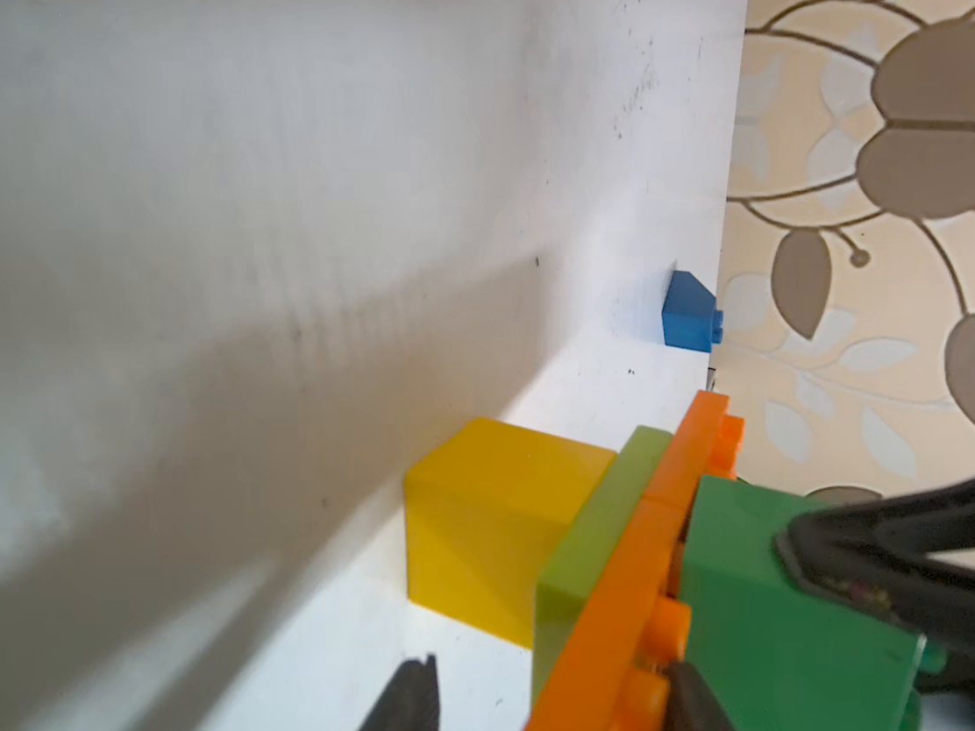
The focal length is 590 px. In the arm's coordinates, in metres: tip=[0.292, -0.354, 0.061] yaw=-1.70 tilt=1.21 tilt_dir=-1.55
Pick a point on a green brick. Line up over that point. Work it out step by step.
Green brick: pixel (793, 644)
Where the gripper would land: (335, 619)
Gap right in the image ≈ 0.021 m
Gap up in the image ≈ 0.003 m
Image right, in the arm's axes = (cos(yaw), sin(yaw)) = (cos(-1.70), sin(-1.70)) = (-0.129, -0.992)
Image up, in the arm's axes = (-sin(yaw), cos(yaw)) = (0.992, -0.129)
Move = gap right × image right + gap up × image up = 0.021 × (-0.129, -0.992) + 0.003 × (0.992, -0.129) = (0.000, -0.021) m
New position = tip + move = (0.292, -0.354) + (0.000, -0.021) = (0.292, -0.375) m
Length of the move = √(0.000² + (-0.021)²) = 0.021 m
Lined up already (within 0.02 m)? 0.021 ≥ 0.02, so no
